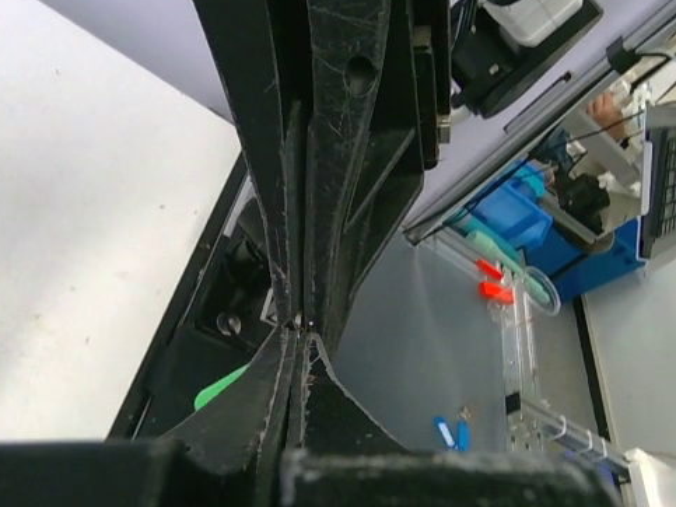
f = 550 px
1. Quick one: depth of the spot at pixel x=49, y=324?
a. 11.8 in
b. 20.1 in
b. 20.1 in
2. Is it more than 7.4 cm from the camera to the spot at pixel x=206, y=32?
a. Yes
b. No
a. Yes
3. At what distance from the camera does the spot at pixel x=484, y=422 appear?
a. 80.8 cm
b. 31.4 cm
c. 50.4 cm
a. 80.8 cm
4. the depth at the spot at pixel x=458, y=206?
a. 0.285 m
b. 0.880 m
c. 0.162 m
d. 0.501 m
b. 0.880 m
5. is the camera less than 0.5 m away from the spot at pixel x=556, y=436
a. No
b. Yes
a. No
